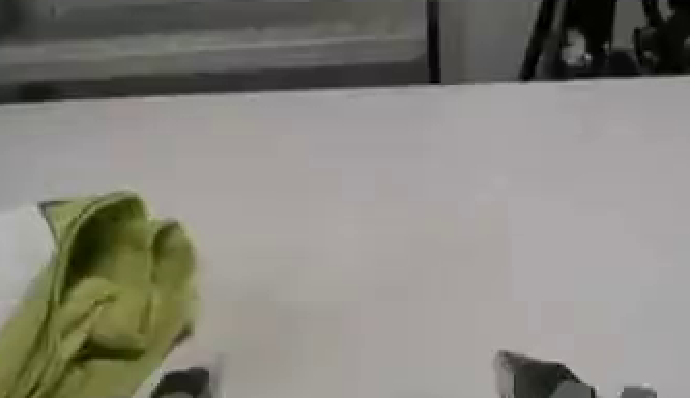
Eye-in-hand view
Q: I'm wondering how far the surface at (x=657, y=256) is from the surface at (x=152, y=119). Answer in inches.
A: 17.5 inches
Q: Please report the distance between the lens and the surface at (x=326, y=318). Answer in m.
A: 0.320 metres
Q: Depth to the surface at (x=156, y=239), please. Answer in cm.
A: 31.7 centimetres
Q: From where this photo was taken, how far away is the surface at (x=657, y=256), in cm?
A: 33.9 centimetres
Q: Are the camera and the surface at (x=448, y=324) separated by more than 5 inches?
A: Yes
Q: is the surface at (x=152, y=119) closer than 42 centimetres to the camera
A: No
